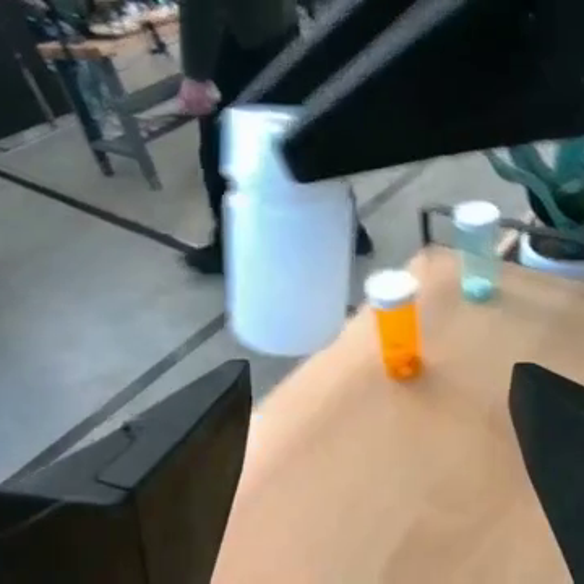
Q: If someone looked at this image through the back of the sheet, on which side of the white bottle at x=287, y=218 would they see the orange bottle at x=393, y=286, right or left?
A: left
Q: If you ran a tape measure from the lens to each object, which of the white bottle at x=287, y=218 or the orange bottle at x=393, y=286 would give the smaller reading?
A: the white bottle
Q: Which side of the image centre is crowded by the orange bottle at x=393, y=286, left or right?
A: right
